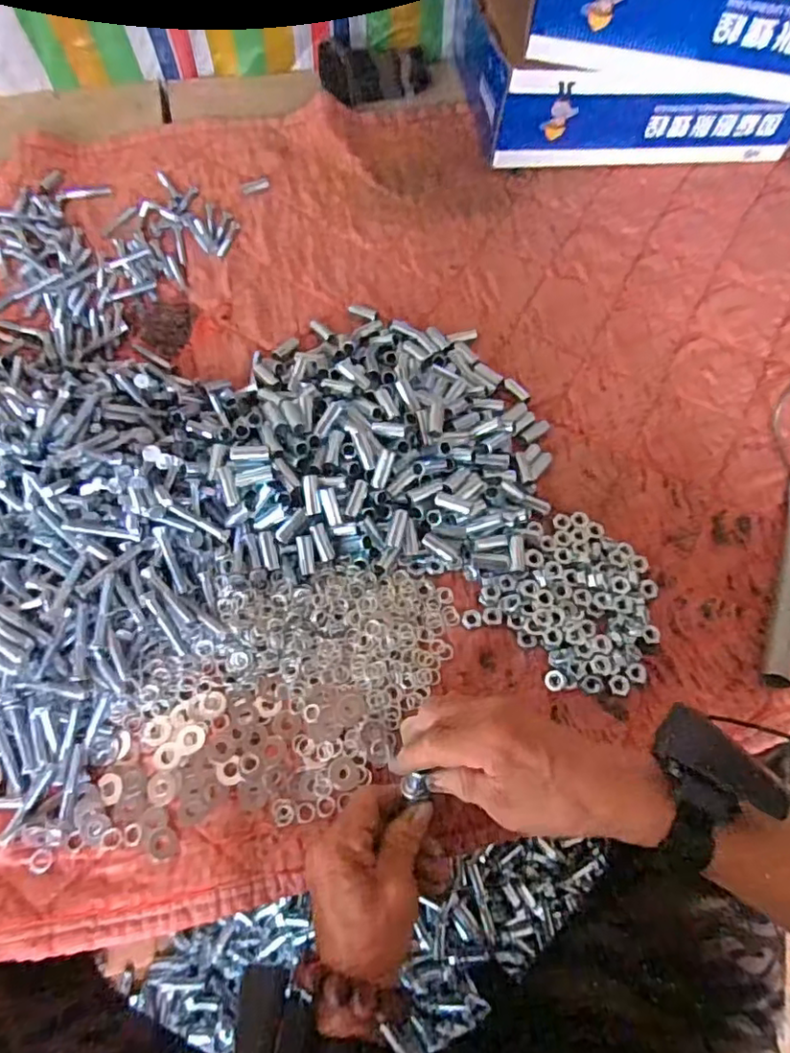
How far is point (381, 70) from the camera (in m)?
0.777
